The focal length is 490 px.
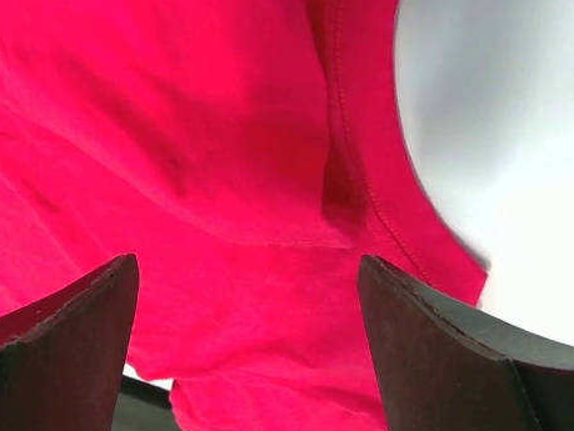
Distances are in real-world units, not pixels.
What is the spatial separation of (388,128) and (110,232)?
0.20 meters

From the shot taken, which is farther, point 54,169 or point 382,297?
point 54,169

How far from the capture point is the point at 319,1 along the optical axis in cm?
15.9

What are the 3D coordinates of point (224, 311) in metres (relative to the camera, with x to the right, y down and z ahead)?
(-0.039, 0.061, 0.302)

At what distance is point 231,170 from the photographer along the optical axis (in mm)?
196

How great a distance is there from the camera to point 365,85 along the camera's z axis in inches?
6.85

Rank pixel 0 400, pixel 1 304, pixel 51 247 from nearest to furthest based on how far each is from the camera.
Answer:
pixel 0 400, pixel 51 247, pixel 1 304

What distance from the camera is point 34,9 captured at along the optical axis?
0.660 feet

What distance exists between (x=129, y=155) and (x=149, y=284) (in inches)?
5.40

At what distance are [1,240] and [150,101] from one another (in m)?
0.26

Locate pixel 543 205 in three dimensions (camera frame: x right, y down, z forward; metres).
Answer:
(0.091, -0.003, 0.179)

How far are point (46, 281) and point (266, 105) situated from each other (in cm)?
30.3

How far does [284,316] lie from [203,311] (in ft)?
0.21

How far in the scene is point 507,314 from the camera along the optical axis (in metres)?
0.22

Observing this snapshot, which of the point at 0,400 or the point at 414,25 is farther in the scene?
the point at 414,25

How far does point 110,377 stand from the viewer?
4.67 inches

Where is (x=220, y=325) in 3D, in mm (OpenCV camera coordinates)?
(-43, 72, 313)

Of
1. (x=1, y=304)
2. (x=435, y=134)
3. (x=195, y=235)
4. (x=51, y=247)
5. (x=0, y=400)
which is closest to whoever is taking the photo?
(x=0, y=400)

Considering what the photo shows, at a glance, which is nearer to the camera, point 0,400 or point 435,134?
point 0,400

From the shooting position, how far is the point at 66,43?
20.2cm

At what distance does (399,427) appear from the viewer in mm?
117

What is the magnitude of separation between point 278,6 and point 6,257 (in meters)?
0.35

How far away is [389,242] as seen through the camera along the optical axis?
0.700ft
